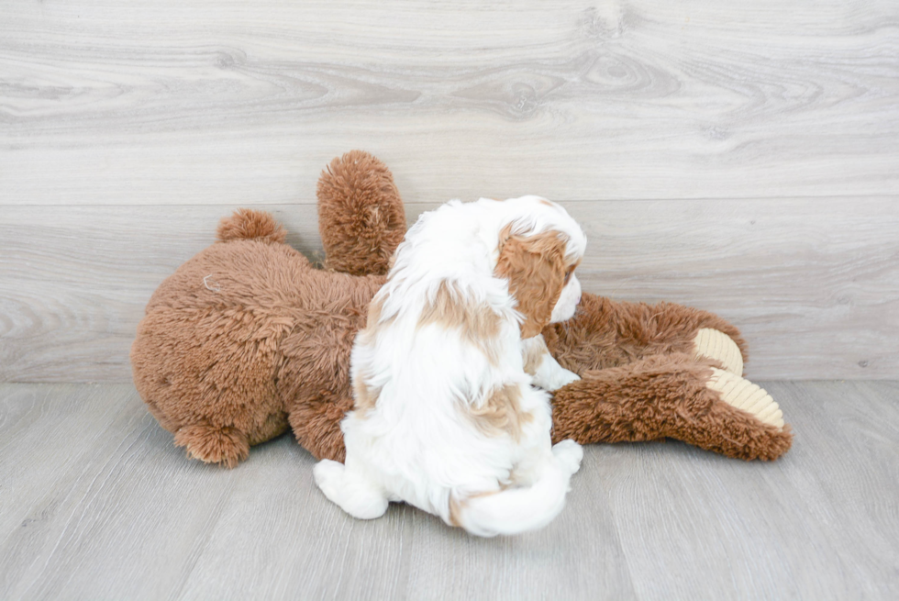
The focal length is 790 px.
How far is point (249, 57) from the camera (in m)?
0.70
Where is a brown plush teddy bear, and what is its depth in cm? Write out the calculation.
Location: (310, 320)
Endpoints: (149, 311), (773, 403)
Apparent size = sqrt((773 - 149)^2 + (403 - 311)^2) = 631 px
Actual size ≈ 54.0 cm
Distance from the camera = focal length * actual size / apparent size = 790 * 54.0 / 631 = 67.6 cm
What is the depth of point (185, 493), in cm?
65.3
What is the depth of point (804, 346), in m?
0.80
